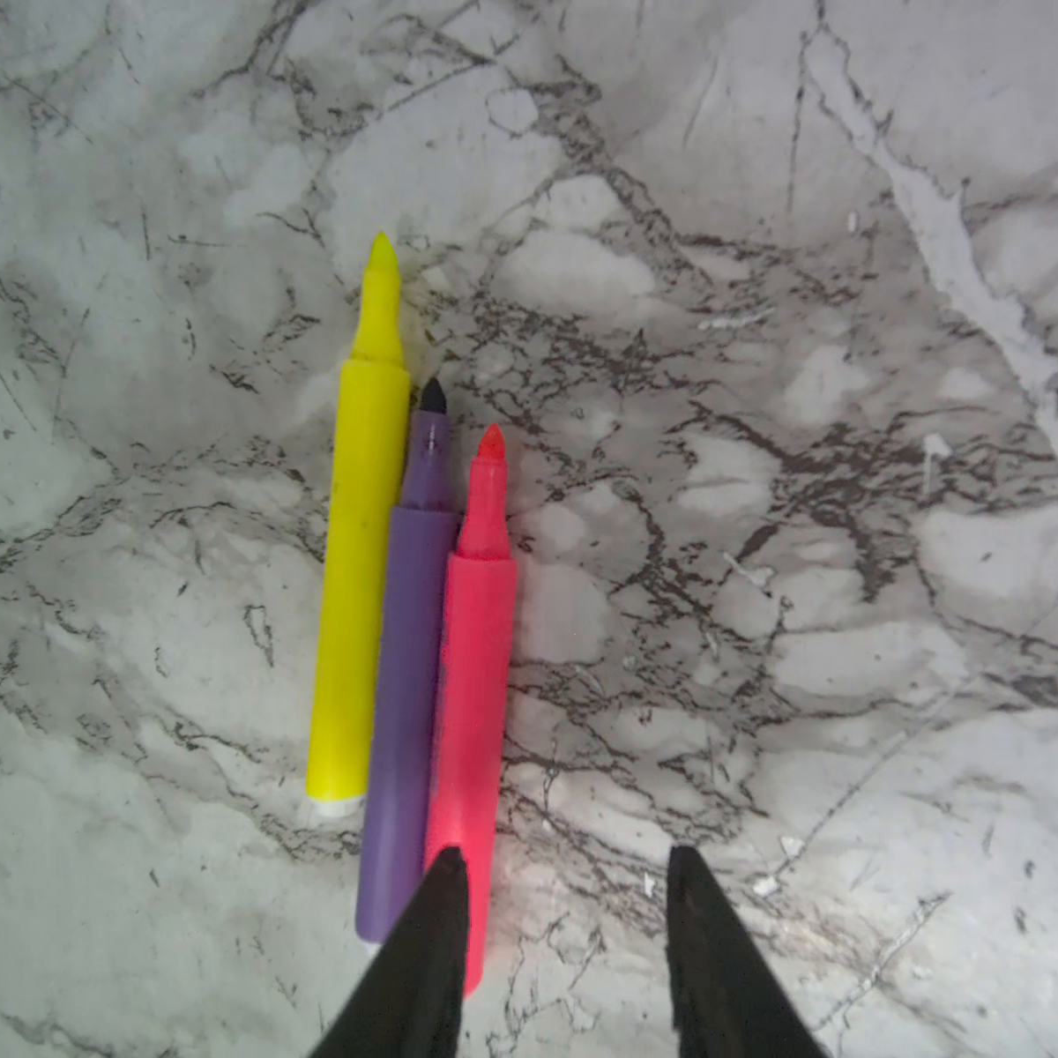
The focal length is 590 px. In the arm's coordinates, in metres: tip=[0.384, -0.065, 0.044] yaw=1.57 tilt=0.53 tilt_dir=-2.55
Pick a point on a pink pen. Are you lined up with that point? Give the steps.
Pink pen: pixel (473, 678)
Going straight down, the gripper lands at: (612, 777)
Error right in the picture ≈ -0.028 m
Error up in the picture ≈ 0.021 m
Picture right, in the arm's axes = (cos(yaw), sin(yaw)) = (cos(1.57), sin(1.57)) = (0.001, 1.000)
Picture up, in the arm's axes = (-sin(yaw), cos(yaw)) = (-1.000, 0.001)
Move = error right × picture right + error up × picture up = -0.028 × (0.001, 1.000) + 0.021 × (-1.000, 0.001) = (-0.021, -0.028) m
Goal = tip + move = (0.384, -0.065) + (-0.021, -0.028) = (0.363, -0.093) m
Length of the move = √((-0.021)² + (-0.028)²) = 0.035 m
Lined up (within 0.02 m)? 0.035 ≥ 0.02, so no
